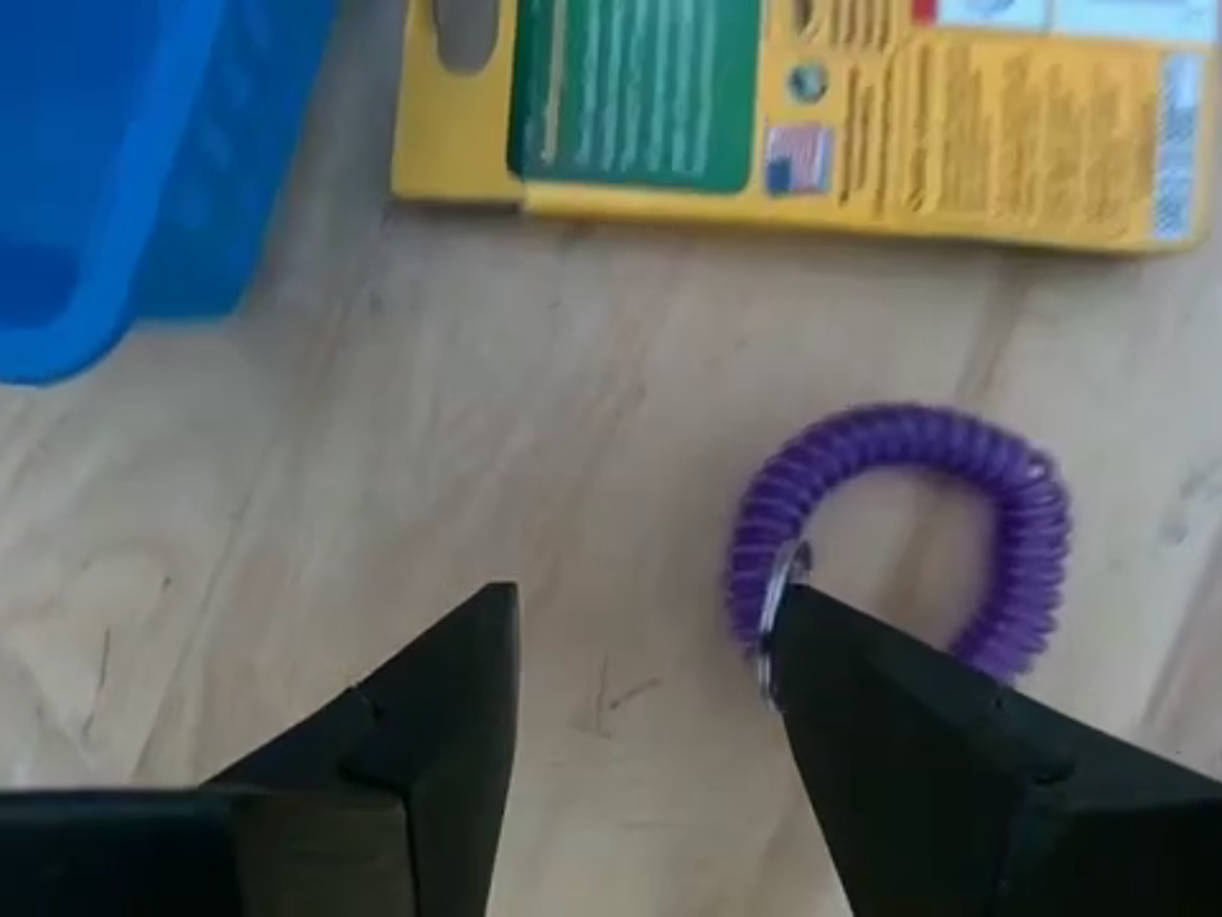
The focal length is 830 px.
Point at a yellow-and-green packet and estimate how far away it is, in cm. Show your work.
Position in the image: (795, 115)
Endpoints: (398, 126), (1213, 126)
Span in the image = 1213 - 398 = 815 px
Actual span: about 11.2 cm
Distance = focal length * actual span / span in the image = 830 * 11.2 / 815 = 11.4 cm
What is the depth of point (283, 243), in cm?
12.1
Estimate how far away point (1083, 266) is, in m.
0.125
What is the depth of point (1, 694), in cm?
12.0
